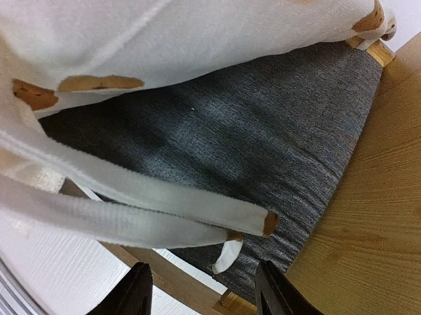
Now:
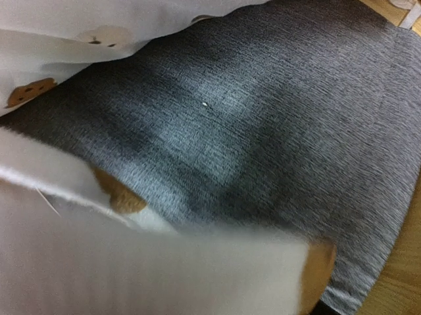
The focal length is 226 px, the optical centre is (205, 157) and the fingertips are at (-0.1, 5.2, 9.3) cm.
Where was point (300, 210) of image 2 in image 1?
[255, 182]
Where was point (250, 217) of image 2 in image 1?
[221, 185]
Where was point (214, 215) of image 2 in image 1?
[197, 183]
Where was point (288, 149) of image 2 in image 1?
[248, 142]
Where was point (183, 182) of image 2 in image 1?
[177, 161]
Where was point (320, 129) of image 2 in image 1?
[272, 129]
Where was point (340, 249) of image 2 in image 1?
[282, 210]
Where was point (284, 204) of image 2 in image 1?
[244, 178]
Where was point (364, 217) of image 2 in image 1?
[299, 190]
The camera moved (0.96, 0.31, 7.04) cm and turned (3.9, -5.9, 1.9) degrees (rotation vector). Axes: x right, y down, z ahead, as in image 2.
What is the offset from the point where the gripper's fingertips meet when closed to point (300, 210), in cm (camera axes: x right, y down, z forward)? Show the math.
In image 1: (255, 182)
Lens distortion: too large to triangulate
Depth by eye ≈ 12.3 cm
Right of the camera ≈ 5.6 cm
Down from the camera ≈ 3.1 cm
Offset = (right, down, depth) - fingertips = (5.6, 3.1, 12.3) - (-0.1, 5.2, 9.3) = (5.7, -2.1, 3.0) cm
Between the fingers? no
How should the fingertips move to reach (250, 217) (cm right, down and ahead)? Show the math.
In image 1: (221, 185)
Lens distortion: too large to triangulate
Depth by eye ≈ 12.5 cm
Right of the camera = (x - centre x) · depth / focal length = (250 - 205) · 12.5 / 226 = 2.5 cm
Down from the camera = (y - centre y) · depth / focal length = (217 - 157) · 12.5 / 226 = 3.3 cm
Offset = (right, down, depth) - fingertips = (2.5, 3.3, 12.5) - (-0.1, 5.2, 9.3) = (2.6, -1.9, 3.2) cm
Between the fingers? no
